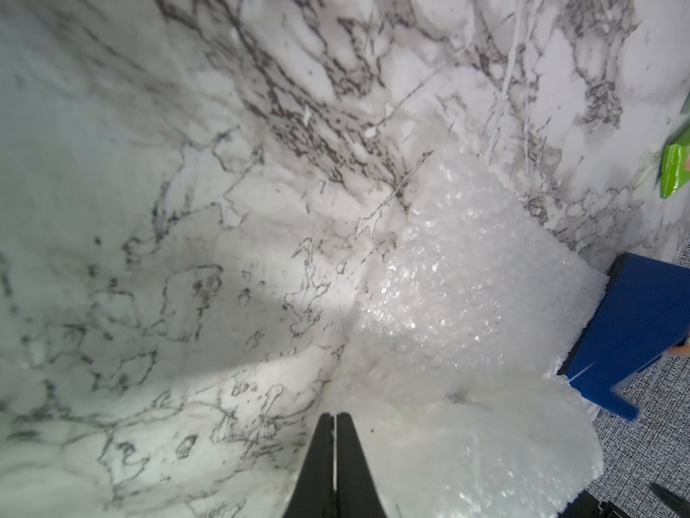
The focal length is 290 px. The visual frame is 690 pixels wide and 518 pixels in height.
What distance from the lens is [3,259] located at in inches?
2.27

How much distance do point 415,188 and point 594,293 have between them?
289 mm

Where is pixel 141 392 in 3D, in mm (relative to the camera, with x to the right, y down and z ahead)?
(-61, 37, 83)

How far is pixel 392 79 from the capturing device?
9.8 cm

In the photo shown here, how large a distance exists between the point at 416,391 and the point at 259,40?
0.504 feet

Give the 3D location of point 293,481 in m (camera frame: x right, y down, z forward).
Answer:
(-0.025, 0.100, 0.136)

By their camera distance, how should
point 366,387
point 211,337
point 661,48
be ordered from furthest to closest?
point 661,48 > point 366,387 > point 211,337

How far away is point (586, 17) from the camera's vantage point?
0.148 meters

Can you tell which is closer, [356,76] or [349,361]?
[356,76]

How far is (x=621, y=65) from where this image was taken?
0.185 meters

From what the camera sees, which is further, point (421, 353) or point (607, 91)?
point (607, 91)

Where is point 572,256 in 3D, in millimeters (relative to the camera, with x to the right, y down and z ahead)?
(180, -2, 241)

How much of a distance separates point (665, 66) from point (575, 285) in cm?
16.1

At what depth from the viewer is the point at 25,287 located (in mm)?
61

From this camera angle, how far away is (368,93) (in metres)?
0.095

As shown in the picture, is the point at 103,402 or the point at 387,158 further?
the point at 387,158

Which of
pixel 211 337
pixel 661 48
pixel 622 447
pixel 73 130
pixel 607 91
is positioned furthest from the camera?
pixel 622 447

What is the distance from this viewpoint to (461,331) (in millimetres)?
168

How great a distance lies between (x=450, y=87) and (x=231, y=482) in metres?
0.170

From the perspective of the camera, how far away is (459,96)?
117 mm

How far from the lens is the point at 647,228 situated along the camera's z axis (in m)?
0.352

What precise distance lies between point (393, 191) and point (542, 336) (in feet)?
0.717
